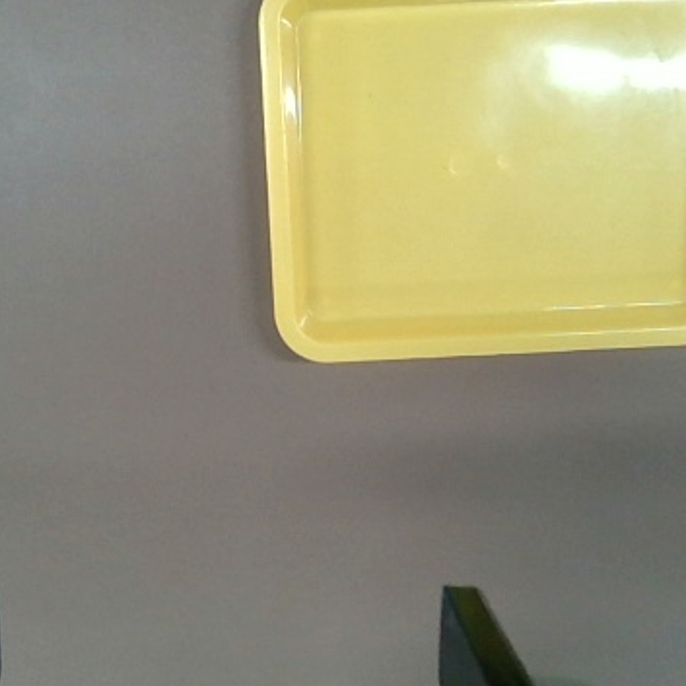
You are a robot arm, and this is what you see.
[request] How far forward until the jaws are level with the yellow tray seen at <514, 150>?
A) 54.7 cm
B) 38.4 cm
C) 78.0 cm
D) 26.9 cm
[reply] B) 38.4 cm
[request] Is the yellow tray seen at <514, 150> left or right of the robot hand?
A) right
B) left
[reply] A) right
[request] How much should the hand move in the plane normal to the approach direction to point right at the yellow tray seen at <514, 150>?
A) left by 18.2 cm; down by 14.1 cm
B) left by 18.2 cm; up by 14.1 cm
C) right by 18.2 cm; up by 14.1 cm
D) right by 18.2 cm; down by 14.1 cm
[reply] C) right by 18.2 cm; up by 14.1 cm
